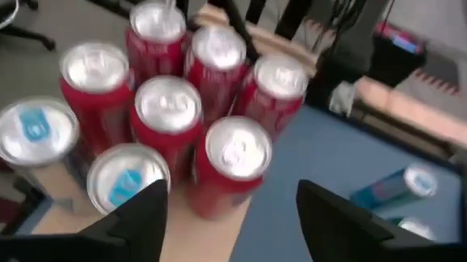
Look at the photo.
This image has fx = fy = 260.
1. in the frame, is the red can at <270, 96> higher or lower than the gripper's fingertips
Higher.
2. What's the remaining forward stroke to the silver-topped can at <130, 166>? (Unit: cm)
6.3 cm.
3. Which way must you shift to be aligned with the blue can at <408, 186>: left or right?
Right.
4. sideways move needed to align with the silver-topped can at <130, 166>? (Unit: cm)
6.3 cm left.
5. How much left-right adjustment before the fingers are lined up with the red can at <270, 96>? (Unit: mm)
46 mm right.
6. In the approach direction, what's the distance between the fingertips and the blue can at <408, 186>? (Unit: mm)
256 mm.
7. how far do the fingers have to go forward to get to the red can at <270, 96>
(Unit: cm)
15.2 cm.
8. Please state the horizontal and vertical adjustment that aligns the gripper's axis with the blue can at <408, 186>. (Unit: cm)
29.0 cm right; 13.7 cm down.
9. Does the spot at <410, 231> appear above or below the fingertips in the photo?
Below.
